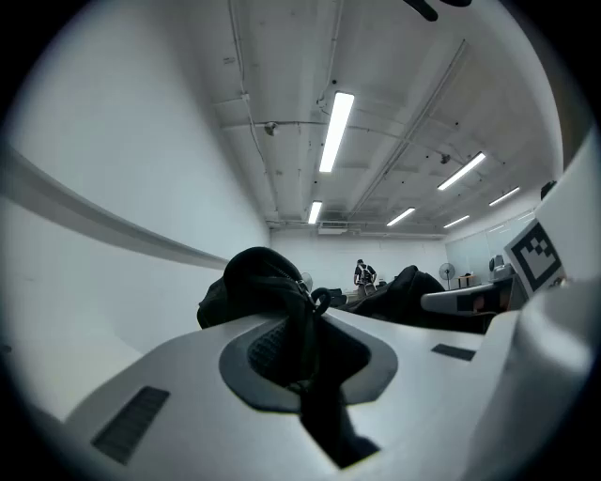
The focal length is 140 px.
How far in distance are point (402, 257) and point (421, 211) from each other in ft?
6.126

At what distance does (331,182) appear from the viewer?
3.066m

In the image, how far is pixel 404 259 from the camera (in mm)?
4605

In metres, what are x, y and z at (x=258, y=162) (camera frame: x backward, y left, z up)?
(-2.177, 0.700, 1.287)

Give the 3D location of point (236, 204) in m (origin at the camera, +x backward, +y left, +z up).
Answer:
(-2.154, 1.038, 0.549)

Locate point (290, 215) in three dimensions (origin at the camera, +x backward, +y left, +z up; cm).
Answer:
(-430.1, 29.2, 69.2)

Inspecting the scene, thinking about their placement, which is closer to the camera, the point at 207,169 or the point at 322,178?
the point at 207,169

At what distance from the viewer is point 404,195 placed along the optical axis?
3.536 meters

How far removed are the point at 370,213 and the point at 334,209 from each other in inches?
56.09

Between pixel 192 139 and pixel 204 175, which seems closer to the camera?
pixel 192 139

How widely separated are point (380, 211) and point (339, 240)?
1756 millimetres

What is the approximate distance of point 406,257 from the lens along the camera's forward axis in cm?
462.4

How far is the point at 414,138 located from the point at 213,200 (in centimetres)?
320.1

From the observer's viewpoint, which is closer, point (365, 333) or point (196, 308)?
point (365, 333)

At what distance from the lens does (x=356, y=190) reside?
327.6 cm

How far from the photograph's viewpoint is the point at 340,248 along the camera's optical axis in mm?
4694

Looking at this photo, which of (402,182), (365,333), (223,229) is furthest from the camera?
(402,182)

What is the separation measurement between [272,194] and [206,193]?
173.7cm

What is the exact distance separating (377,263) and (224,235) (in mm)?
4746

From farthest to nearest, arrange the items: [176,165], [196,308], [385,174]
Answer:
[385,174]
[196,308]
[176,165]

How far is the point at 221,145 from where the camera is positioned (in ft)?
5.079

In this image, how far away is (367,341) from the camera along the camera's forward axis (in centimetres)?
6.3

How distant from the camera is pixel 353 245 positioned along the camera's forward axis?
4726 mm
